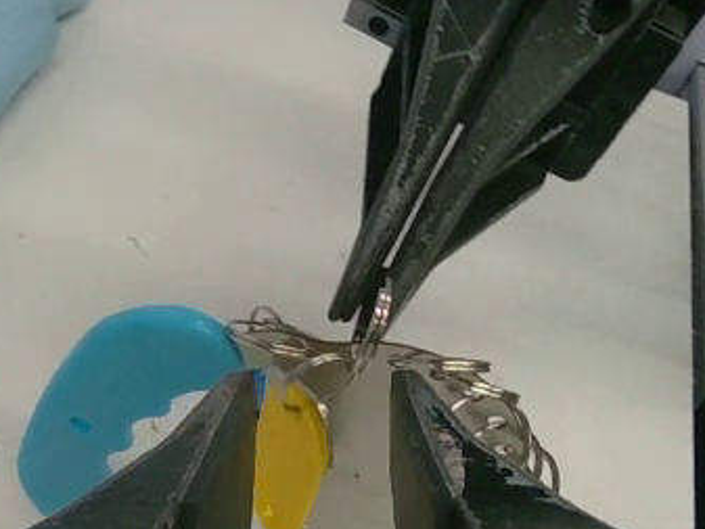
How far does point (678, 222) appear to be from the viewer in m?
0.555

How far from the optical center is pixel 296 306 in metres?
0.422

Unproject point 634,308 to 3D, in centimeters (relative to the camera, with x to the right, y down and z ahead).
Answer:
(16.6, 2.6, 48.3)

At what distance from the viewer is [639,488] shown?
0.393 m

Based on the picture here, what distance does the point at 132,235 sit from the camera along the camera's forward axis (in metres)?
0.429

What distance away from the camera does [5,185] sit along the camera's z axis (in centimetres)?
43.2

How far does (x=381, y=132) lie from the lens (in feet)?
0.684

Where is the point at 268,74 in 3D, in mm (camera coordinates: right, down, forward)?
(-58, -131, 562)

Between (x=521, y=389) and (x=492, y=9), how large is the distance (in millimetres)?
288

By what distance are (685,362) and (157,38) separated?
1.303ft

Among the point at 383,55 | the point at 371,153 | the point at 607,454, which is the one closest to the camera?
the point at 371,153

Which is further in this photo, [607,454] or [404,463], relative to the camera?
[607,454]

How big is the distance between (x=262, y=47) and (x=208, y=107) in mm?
88

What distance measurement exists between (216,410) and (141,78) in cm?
44.7

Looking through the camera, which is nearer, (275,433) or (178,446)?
(178,446)

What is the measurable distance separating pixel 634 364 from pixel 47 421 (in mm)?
346

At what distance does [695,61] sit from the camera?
728 mm

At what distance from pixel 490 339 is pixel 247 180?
0.168 m

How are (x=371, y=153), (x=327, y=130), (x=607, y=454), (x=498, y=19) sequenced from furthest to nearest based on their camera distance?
(x=327, y=130) → (x=607, y=454) → (x=371, y=153) → (x=498, y=19)

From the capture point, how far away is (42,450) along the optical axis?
194 mm

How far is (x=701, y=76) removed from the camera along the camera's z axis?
71.4cm

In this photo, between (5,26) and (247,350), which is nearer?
(247,350)

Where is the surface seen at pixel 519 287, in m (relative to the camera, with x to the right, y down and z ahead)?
(0.096, 0.013, 0.473)
